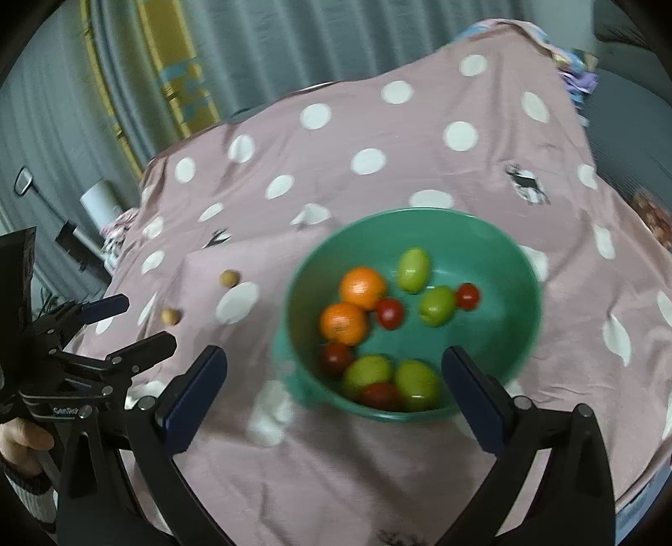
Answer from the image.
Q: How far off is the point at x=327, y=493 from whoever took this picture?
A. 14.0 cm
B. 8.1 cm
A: A
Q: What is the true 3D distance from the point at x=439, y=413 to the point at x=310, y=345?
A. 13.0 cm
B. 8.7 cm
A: A
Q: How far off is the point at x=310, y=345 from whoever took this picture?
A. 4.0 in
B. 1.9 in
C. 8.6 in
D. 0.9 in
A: C
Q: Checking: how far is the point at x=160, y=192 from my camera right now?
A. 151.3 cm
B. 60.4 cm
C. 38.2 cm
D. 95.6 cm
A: B
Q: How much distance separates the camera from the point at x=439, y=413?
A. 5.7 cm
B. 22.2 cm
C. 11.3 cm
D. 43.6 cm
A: C
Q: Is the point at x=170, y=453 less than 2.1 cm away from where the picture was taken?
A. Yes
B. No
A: B
